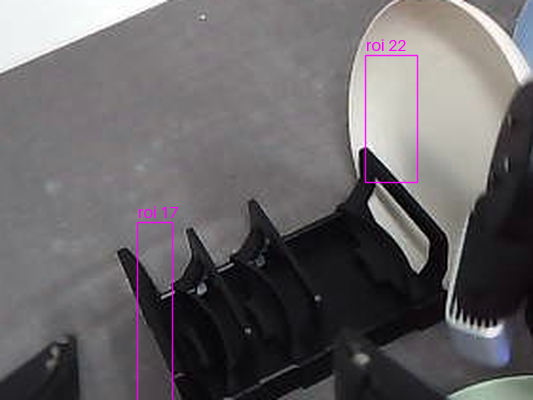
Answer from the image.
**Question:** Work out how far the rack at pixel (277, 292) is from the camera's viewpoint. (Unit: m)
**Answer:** 0.612 metres.

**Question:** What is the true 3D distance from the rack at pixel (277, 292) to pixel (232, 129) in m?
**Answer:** 0.212 metres.

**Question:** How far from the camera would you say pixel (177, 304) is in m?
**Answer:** 0.623 metres.

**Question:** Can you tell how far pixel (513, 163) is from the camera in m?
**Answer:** 0.318 metres.

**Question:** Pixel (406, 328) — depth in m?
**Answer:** 0.604 metres.

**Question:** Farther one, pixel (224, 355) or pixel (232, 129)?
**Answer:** Pixel (232, 129).

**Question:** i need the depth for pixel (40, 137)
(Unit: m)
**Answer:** 0.810 metres.

